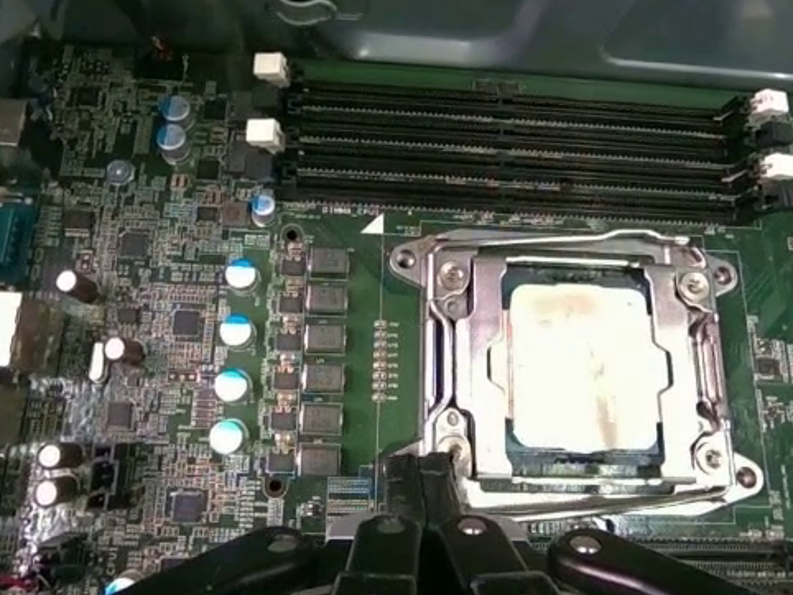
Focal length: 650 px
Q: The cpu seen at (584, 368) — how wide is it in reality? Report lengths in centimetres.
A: 4.5 cm
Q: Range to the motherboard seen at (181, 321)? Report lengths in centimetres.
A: 17.6 cm
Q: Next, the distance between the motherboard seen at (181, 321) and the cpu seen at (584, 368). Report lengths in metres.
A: 0.109 m
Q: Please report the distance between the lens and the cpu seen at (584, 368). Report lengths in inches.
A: 6.9 in
